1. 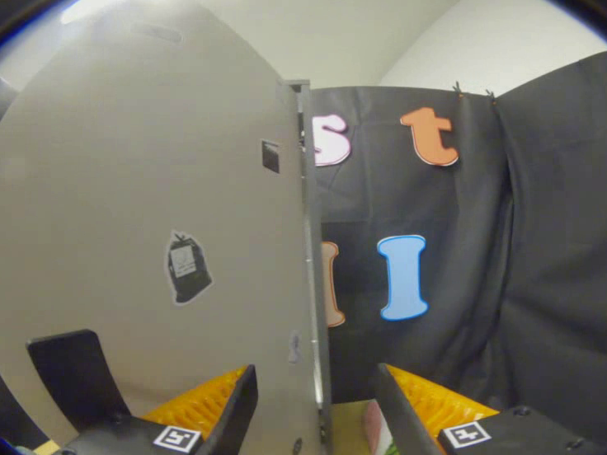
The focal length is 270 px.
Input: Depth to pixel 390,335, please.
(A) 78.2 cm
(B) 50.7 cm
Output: A
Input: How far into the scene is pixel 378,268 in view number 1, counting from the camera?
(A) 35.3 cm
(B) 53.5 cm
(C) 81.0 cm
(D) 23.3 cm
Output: C
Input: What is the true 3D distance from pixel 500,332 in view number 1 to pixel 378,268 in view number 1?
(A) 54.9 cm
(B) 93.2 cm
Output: A
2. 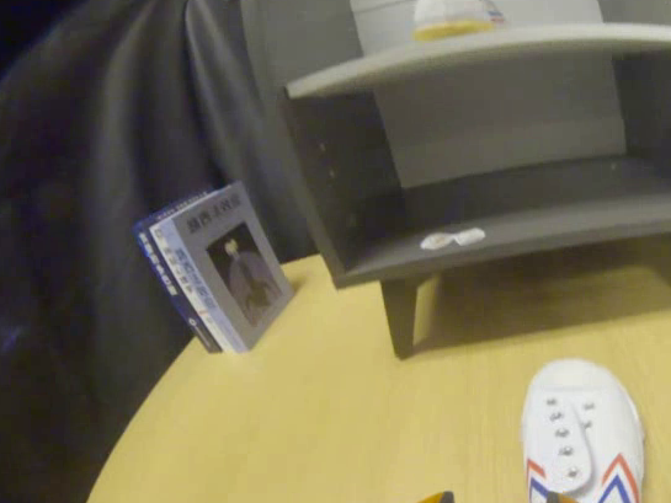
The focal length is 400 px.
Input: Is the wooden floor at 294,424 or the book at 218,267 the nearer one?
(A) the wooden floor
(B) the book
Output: A
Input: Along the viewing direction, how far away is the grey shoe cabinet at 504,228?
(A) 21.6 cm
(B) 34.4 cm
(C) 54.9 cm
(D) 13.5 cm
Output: B
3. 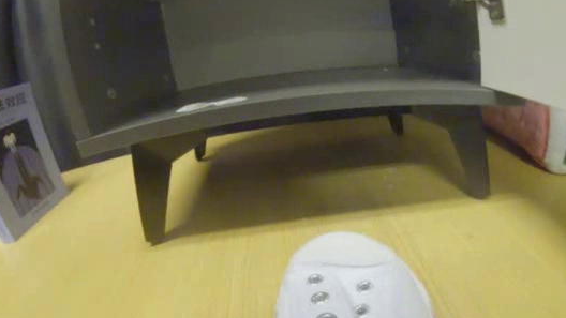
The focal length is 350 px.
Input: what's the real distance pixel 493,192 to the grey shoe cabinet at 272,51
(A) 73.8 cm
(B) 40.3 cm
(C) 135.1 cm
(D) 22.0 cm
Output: B
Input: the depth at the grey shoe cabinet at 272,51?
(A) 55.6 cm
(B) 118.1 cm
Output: A
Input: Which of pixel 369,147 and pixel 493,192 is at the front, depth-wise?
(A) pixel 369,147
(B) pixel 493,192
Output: B
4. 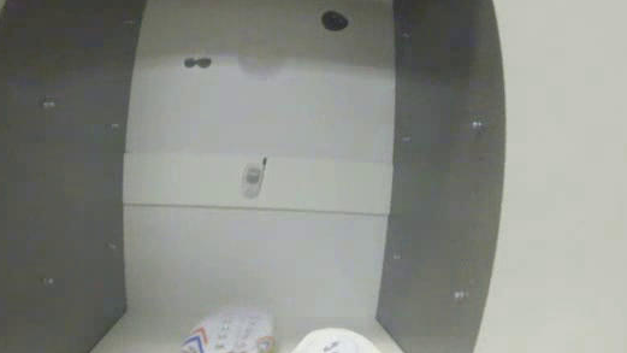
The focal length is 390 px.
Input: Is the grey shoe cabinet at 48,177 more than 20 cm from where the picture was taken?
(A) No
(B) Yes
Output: B
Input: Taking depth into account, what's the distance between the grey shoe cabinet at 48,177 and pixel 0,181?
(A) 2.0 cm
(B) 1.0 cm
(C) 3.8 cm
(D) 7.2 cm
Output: D
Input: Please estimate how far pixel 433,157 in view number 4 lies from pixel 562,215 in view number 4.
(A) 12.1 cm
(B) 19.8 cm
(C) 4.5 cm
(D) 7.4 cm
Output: B
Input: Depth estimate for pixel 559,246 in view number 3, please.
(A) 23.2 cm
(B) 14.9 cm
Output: A
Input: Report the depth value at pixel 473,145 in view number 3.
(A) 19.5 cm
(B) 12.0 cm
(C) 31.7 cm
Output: C
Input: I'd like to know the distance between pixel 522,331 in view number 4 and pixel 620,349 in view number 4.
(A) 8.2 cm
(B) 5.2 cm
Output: A
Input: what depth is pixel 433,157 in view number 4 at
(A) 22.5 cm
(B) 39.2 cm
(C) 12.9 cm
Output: B
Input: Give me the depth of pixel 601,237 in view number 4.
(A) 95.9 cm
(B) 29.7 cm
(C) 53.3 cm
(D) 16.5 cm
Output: D
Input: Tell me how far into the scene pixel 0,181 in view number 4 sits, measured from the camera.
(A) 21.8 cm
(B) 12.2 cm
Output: A
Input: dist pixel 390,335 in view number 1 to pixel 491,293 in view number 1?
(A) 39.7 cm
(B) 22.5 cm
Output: A
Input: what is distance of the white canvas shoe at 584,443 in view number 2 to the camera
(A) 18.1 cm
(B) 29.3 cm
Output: A
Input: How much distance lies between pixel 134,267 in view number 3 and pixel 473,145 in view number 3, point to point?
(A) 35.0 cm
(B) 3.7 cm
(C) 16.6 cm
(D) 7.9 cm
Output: A
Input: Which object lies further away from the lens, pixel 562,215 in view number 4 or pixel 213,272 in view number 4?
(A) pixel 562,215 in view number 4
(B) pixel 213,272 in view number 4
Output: B
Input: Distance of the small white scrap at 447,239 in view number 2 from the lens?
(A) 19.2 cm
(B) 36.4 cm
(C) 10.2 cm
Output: B
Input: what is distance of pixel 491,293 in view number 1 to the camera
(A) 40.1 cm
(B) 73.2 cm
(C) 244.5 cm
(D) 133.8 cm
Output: B
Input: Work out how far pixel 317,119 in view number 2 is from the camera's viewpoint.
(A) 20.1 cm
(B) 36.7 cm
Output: B
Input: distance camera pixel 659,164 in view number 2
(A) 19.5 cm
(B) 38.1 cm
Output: B
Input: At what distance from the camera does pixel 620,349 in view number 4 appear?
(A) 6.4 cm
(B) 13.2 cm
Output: B
